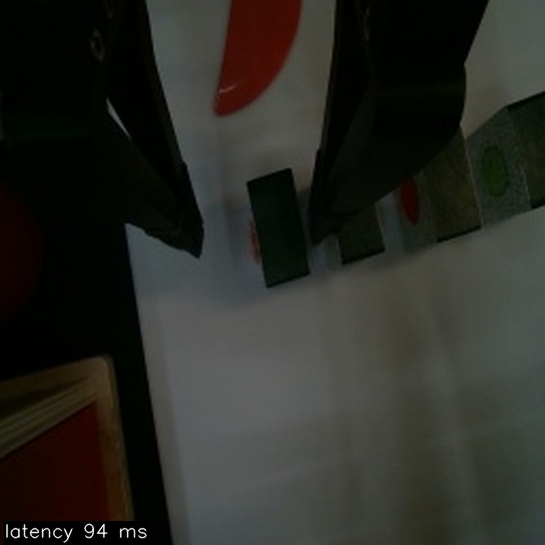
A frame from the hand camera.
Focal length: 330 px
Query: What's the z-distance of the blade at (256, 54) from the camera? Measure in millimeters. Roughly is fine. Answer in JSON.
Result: {"result_mm": 182}
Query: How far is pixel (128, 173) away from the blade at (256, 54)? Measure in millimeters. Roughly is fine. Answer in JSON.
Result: {"result_mm": 124}
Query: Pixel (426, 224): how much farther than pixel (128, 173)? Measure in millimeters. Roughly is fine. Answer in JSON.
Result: {"result_mm": 70}
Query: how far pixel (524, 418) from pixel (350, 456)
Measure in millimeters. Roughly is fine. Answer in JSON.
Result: {"result_mm": 94}
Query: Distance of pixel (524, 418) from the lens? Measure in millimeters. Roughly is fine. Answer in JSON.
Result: {"result_mm": 175}
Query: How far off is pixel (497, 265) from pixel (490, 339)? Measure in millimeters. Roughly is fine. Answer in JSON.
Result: {"result_mm": 30}
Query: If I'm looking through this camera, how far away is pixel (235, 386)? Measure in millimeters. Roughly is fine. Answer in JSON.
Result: {"result_mm": 179}
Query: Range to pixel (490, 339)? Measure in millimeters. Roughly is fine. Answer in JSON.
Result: {"result_mm": 176}
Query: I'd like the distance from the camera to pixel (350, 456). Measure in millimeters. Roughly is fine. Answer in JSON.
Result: {"result_mm": 176}
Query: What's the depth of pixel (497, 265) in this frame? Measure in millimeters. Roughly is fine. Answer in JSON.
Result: {"result_mm": 177}
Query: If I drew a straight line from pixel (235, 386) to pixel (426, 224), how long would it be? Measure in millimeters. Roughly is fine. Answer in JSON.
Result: {"result_mm": 114}
